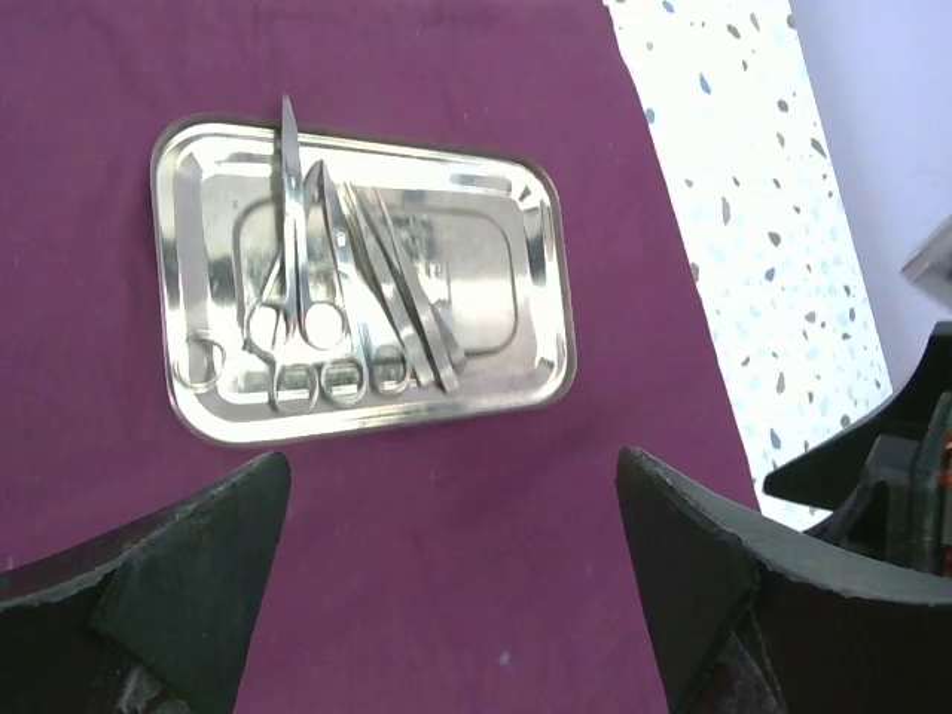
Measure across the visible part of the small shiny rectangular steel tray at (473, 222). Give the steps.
True span ≈ 24.7 cm
Edge pixels: (161, 287), (563, 255)
Span in the image = √((563 − 161)² + (287 − 255)²) = 403 px
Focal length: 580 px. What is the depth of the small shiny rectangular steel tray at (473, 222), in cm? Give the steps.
Depth = focal length × true span ÷ span in the image = 580 × 24.7 ÷ 403 = 35.5 cm
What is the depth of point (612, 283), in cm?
43.3
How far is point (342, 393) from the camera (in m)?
0.314
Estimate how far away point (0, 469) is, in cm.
23.9
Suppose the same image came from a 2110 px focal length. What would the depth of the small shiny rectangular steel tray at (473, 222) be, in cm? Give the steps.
Depth = focal length × true span ÷ span in the image = 2110 × 24.7 ÷ 403 = 129.3 cm
